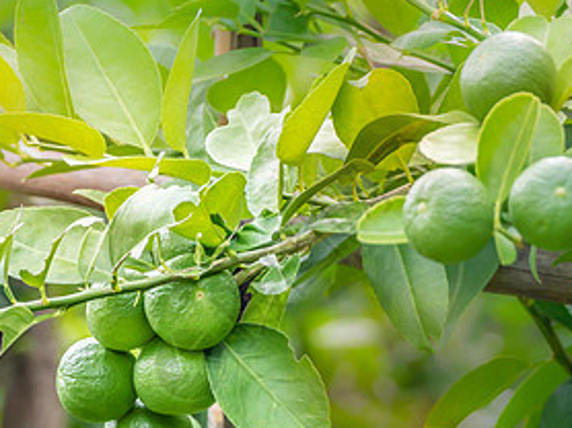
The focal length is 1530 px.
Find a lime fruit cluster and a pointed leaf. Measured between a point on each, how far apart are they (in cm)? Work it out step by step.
Lime fruit cluster: pixel (149, 369), depth ≈ 71.9 cm
Pointed leaf: pixel (112, 77), depth ≈ 76.5 cm
Difference in the image plane ≈ 14.5 cm
Depth difference = 76.5 - 71.9 = 4.6 cm
Total distance = √(difference in the image plane² + depth difference²) = √(14.5² + 4.6²) = 15.2 cm
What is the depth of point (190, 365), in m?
0.717
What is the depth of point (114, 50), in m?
0.766
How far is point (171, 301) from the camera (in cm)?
70.5
